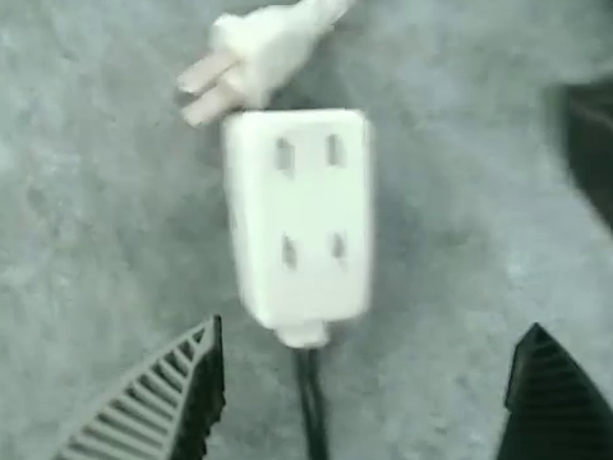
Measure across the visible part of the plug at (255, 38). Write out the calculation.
Physical size ≈ 2.1 cm
Edge pixels: (229, 14), (293, 73)
Size in pixels = √((293 - 229)² + (73 - 14)²) = 87 px
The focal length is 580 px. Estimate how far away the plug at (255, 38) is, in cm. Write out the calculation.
Depth = focal length × physical size / size in pixels = 580 × 2.1 / 87 = 14.0 cm
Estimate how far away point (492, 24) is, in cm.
16.7
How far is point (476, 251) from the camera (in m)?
0.165
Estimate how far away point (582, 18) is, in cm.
17.5
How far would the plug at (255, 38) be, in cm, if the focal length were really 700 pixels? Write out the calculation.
Depth = focal length × physical size / size in pixels = 700 × 2.1 / 87 = 16.9 cm
